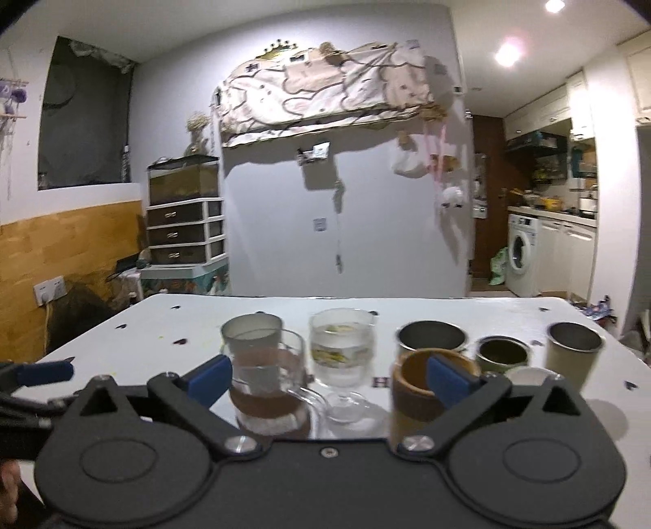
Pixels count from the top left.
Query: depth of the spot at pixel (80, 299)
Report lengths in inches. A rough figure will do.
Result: 33 inches
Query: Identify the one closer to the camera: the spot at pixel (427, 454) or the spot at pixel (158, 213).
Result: the spot at pixel (427, 454)
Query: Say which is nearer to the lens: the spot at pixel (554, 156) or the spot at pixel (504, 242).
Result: the spot at pixel (554, 156)
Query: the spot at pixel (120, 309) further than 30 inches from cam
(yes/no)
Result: yes
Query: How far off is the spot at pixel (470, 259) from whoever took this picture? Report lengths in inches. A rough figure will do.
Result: 49 inches
